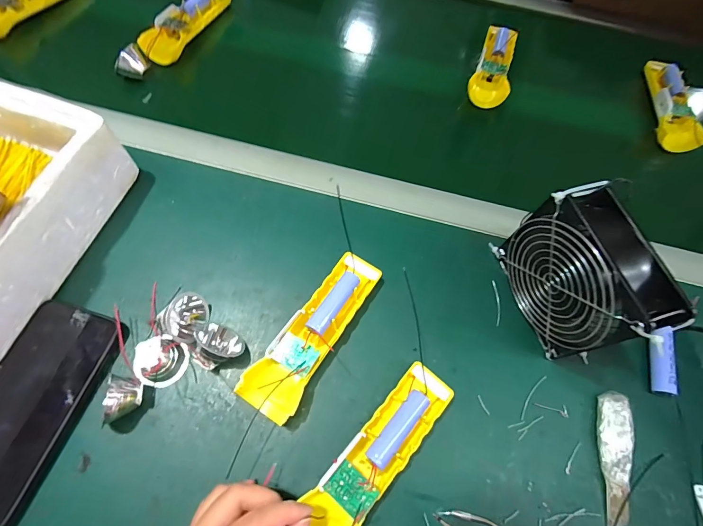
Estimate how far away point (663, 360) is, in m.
0.332
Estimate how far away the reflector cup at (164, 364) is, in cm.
30.9
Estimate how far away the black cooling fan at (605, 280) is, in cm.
30.9
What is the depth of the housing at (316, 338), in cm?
32.7
